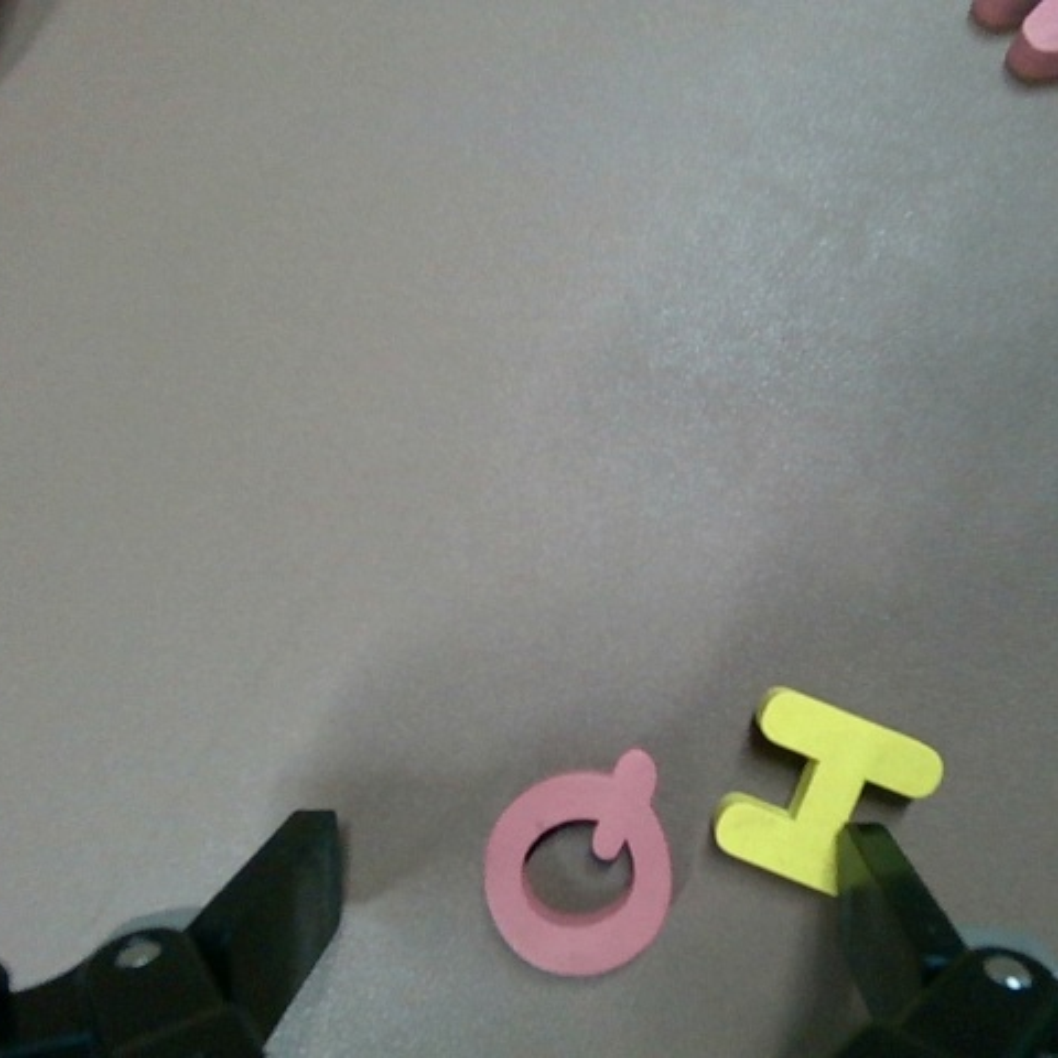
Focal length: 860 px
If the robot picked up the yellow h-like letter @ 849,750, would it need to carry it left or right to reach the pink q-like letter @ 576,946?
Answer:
left
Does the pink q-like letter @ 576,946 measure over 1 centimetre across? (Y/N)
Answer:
Y
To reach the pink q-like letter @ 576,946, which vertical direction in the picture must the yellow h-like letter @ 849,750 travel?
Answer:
down
